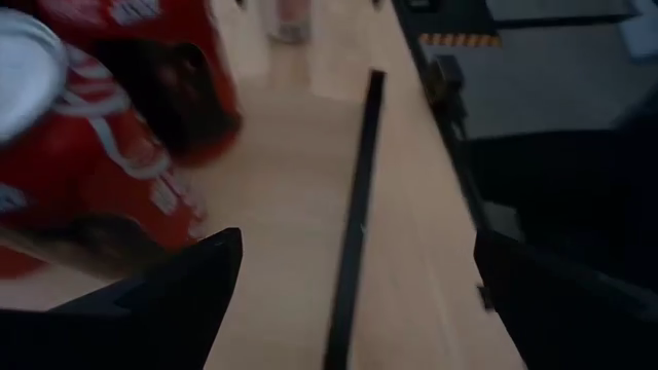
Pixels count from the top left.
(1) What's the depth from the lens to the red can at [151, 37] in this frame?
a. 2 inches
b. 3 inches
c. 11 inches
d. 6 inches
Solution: d
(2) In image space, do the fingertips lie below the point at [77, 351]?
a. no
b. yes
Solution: a
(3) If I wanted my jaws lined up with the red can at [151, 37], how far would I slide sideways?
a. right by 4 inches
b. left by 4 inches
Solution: b
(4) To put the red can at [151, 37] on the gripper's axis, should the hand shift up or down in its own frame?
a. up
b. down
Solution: a
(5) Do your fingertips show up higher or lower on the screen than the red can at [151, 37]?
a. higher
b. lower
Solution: b
